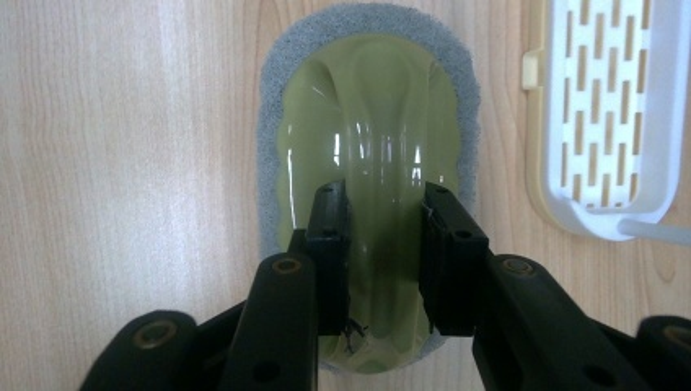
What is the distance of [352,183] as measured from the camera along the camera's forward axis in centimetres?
9.1

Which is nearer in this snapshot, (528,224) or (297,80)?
(297,80)

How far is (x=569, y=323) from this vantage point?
57 mm

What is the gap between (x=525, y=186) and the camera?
0.620 feet

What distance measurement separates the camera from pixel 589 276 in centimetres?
20.1

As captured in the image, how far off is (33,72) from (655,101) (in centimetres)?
29.0

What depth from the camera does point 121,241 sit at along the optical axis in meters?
0.16

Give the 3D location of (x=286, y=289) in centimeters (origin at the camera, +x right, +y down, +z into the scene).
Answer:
(-1.1, 1.7, 6.6)

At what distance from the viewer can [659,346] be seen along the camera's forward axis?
56mm

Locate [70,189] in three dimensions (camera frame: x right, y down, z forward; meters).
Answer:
(-0.117, -0.002, 0.150)

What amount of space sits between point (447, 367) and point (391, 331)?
0.12m

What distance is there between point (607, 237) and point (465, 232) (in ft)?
0.45

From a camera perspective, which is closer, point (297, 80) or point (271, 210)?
point (297, 80)

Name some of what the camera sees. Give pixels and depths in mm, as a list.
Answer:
- rack (608, 123): 181 mm
- single scrubber (367, 105): 91 mm

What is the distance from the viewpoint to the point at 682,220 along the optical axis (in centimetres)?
20.9

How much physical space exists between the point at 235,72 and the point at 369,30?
74 mm

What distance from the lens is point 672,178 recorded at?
6.98 inches

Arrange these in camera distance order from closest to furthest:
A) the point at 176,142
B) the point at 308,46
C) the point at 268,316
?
the point at 268,316 → the point at 308,46 → the point at 176,142
